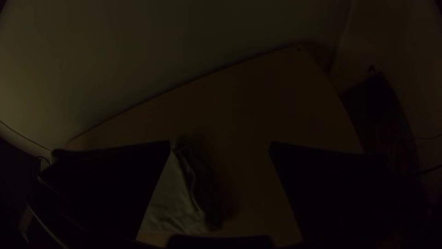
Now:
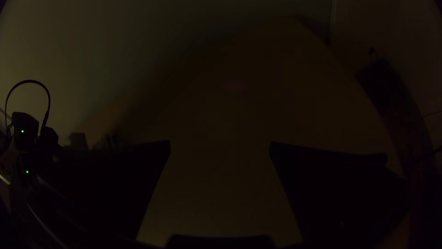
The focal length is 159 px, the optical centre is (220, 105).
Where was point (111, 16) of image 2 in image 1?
[107, 39]
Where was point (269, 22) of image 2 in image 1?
[280, 52]
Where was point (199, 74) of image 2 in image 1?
[205, 108]
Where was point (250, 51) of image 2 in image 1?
[260, 89]
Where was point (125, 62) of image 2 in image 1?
[124, 83]
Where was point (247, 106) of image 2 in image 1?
[255, 154]
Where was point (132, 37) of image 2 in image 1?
[132, 61]
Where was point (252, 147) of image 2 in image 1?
[256, 192]
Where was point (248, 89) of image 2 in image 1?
[256, 135]
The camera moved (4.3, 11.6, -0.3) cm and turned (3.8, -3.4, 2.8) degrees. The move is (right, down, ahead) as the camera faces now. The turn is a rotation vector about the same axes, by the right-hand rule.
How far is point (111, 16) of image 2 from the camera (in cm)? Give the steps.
Same point in image 1: (107, 39)
Lens distortion: too large to triangulate
Estimated depth ≈ 29.7 cm
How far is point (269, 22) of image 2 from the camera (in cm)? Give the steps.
Same point in image 1: (280, 52)
Lens distortion: too large to triangulate
Estimated depth ≈ 40.9 cm
